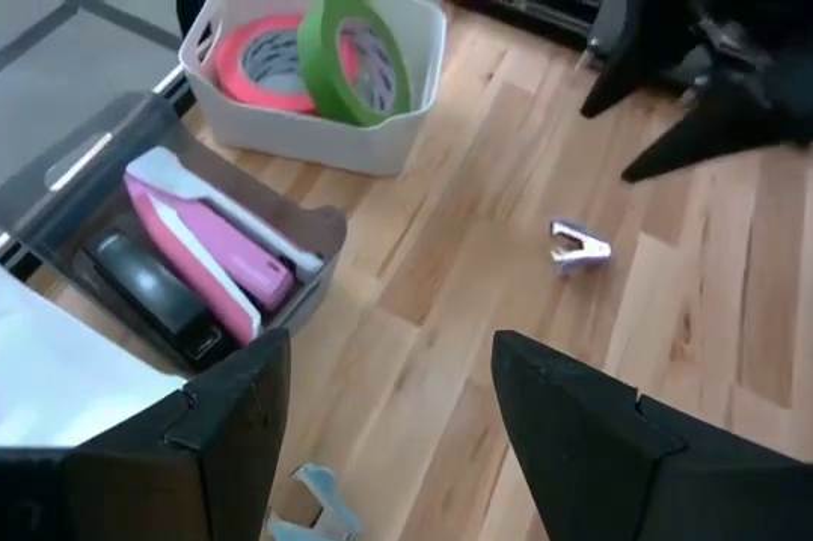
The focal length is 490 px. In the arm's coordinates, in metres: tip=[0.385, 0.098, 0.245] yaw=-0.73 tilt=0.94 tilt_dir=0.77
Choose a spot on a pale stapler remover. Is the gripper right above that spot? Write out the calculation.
Pale stapler remover: at (332, 514)
Going straight down, the gripper lands at: (334, 511)
Offset right in the picture ≈ -0.001 m
Offset up in the picture ≈ -0.001 m
Picture right, in the arm's axes = (cos(yaw), sin(yaw)) = (cos(-0.73), sin(-0.73)) = (0.745, -0.667)
Picture up, in the arm's axes = (-sin(yaw), cos(yaw)) = (0.667, 0.745)
Move = offset right × picture right + offset up × picture up = -0.001 × (0.745, -0.667) + (-0.001) × (0.667, 0.745) = (-0.001, 0.000) m
Goal = tip + move = (0.385, 0.098) + (-0.001, 0.000) = (0.384, 0.098) m
Distance to move = √((-0.001)² + 0.000²) = 0.001 m
Lined up (within 0.02 m)? 0.001 < 0.02, so yes
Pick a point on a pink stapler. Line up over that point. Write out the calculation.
Pink stapler: at (213, 247)
Going straight down, the gripper lands at: (334, 511)
Offset right in the picture ≈ -0.091 m
Offset up in the picture ≈ 0.165 m
Picture right, in the arm's axes = (cos(yaw), sin(yaw)) = (cos(-0.73), sin(-0.73)) = (0.745, -0.667)
Picture up, in the arm's axes = (-sin(yaw), cos(yaw)) = (0.667, 0.745)
Move = offset right × picture right + offset up × picture up = -0.091 × (0.745, -0.667) + 0.165 × (0.667, 0.745) = (0.042, 0.184) m
Goal = tip + move = (0.385, 0.098) + (0.042, 0.184) = (0.427, 0.282) m
Distance to move = √(0.042² + 0.184²) = 0.189 m
Lined up to begin with (within 0.02 m)? 0.189 ≥ 0.02, so no
